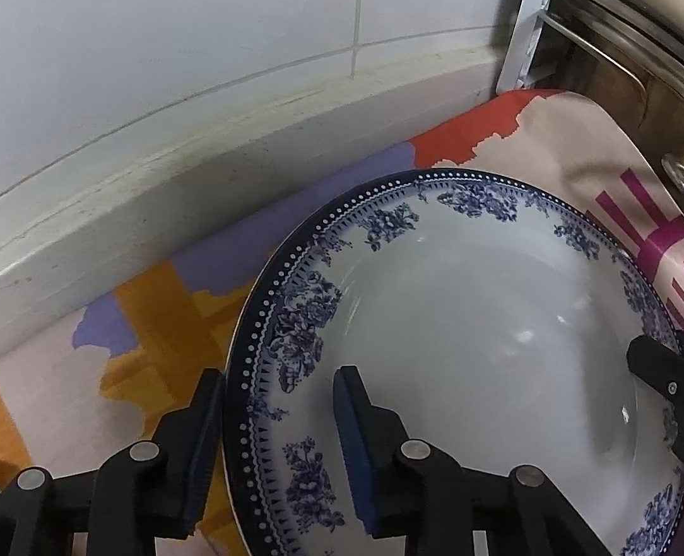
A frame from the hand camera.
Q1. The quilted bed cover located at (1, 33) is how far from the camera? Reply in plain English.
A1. There isn't a quilted bed cover in this view.

Q2. Checking: how far is the tiled wall located at (94, 9) from my camera right now? Reply in plain English.
A2. From the lens, the tiled wall located at (94, 9) is about 7.6 cm away.

Q3. Point to a patterned cloth, then give the depth in centimetres.
A3. (156, 330), 12.7 cm

Q4. Locate a white rack post with one point.
A4. (534, 9)

